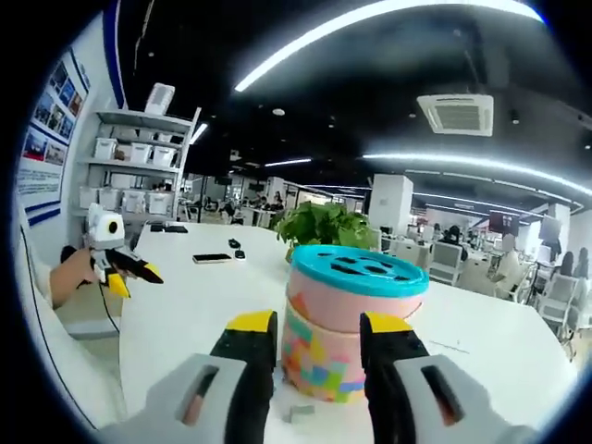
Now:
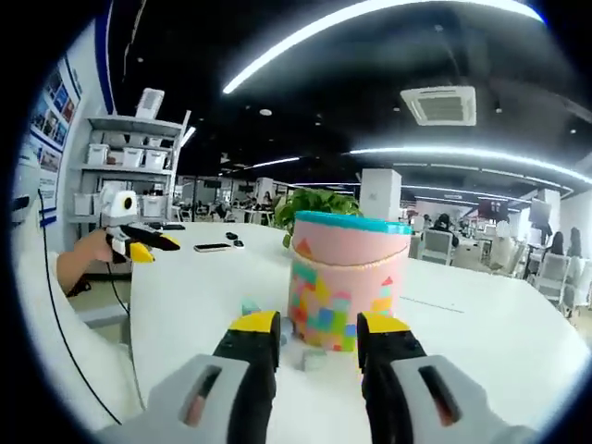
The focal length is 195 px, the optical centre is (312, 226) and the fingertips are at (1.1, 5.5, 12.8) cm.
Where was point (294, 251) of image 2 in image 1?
[289, 301]
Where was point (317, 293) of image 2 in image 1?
[312, 352]
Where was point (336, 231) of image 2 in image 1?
[338, 292]
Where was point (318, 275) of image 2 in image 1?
[314, 335]
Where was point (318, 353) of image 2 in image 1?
[306, 410]
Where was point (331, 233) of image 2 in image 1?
[332, 293]
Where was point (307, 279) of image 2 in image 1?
[301, 336]
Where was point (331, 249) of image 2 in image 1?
[330, 311]
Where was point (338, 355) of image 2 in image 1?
[331, 407]
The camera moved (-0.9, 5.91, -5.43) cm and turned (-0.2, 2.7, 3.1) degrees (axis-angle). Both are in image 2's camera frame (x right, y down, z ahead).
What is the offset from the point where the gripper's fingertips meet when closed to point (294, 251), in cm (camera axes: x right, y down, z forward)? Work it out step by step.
In image 1: (289, 301)
Lens distortion: small
With the camera's turn undone = (289, 301) rotated by (0.2, -2.7, -3.1) degrees = (284, 302)
Shift in y = 302 - 251 = 51 px
Pixels from centre = 302 - 226 = 76 px
Depth = (focal length * move down - pixels from centre * move ahead) / shift = (195 * 5.91 - 76 * (-5.43)) / 51 = (1152.45 - (-412.68)) / 51 = 1565.13 / 51 = 30.7 cm
Right of the camera = (x - centre x) * depth / focal length = (294 - 312) * 30.7 / 195 = -2.8 cm
Down from the camera = (y - centre y) * depth / focal length = (251 - 226) * 30.7 / 195 = 3.9 cm
Offset = (right, down, depth) - fingertips = (-2.8, 3.9, 30.7) - (1.1, 5.5, 12.8) = (-3.9, -1.6, 17.9) cm
Between the fingers? no
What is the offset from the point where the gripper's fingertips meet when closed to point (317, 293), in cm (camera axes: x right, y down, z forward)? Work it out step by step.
In image 1: (312, 352)
Lens distortion: too large to triangulate
Estimated depth ~ 25.3 cm
Right of the camera ~ 0.7 cm
Down from the camera ~ 9.1 cm
Offset = (right, down, depth) - fingertips = (0.7, 9.1, 25.3) - (1.1, 5.5, 12.8) = (-0.4, 3.6, 12.5) cm
Between the fingers? no
